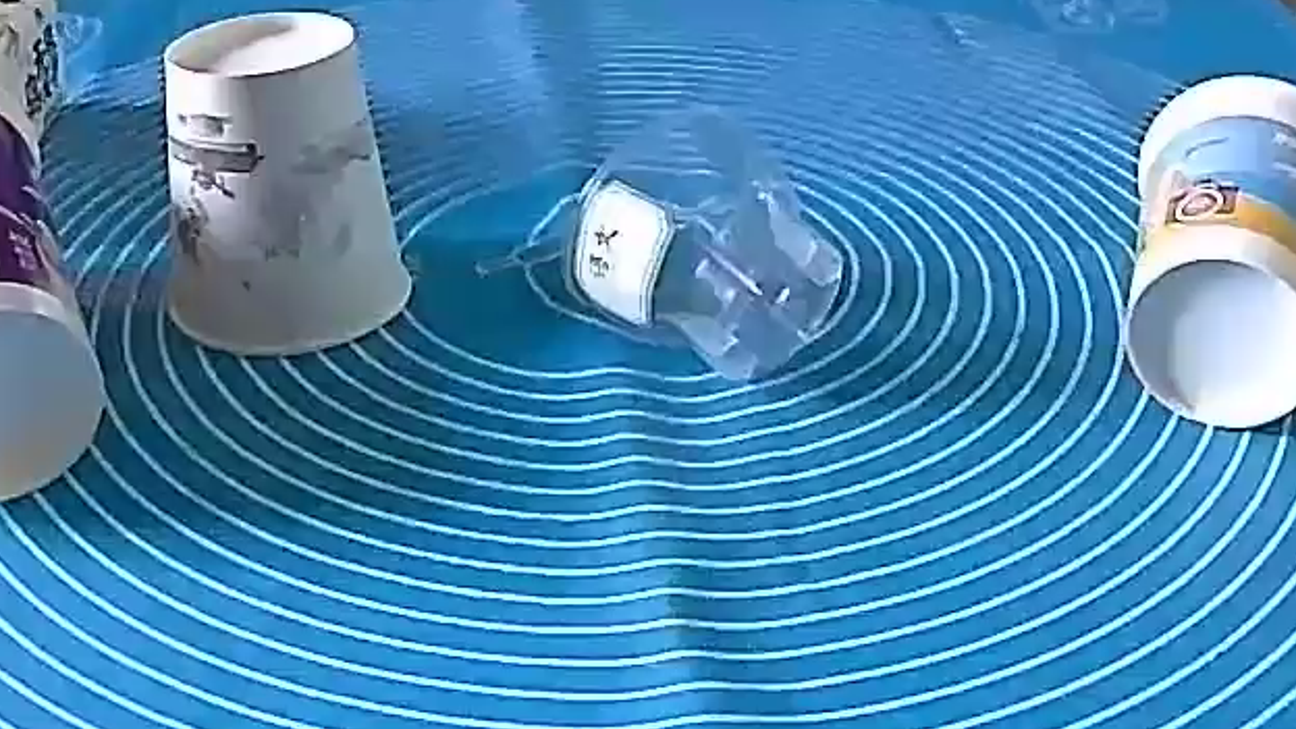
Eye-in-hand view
**Would swinging the camera left bring the white paper cup closer to the middle of the image?**
yes

**Would a gripper starting at the left edge of the image have more or less risk of hitting the white paper cup than one at the right edge?**
more

